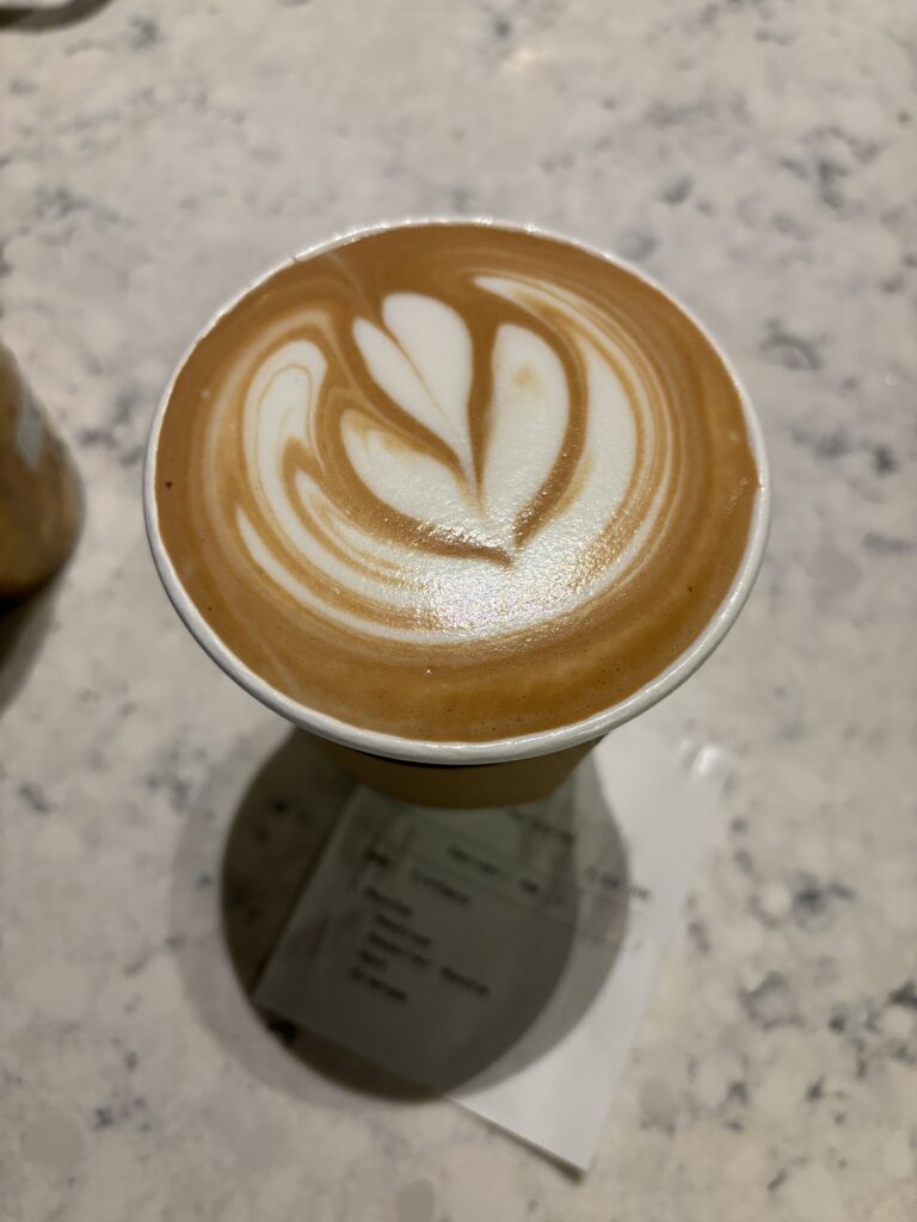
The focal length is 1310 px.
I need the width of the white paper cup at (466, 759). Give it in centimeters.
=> 8.4 centimeters.
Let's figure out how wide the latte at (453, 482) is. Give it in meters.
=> 0.090 meters.
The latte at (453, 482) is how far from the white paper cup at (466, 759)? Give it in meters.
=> 0.043 meters.
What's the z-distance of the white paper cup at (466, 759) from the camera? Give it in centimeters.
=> 17.8 centimeters.
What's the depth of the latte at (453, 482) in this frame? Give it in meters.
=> 0.195 meters.
